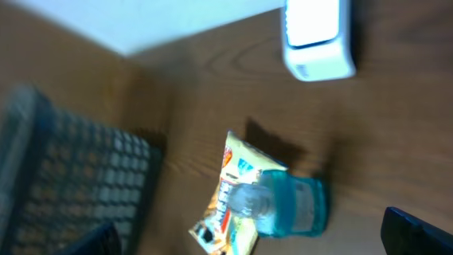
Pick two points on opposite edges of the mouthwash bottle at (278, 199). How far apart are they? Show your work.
Actual span ≈ 6.8 cm
Edge pixels: (278, 170), (278, 237)
Apparent span = 237 − 170 = 67 px
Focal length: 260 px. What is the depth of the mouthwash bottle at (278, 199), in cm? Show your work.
Depth = focal length × actual span / apparent span = 260 × 6.8 / 67 = 26.4 cm
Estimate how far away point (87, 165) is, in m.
0.478
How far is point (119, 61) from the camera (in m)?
0.946
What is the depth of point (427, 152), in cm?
29.8
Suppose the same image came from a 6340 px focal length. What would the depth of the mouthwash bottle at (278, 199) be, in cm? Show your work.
Depth = focal length × actual span / apparent span = 6340 × 6.8 / 67 = 643.5 cm
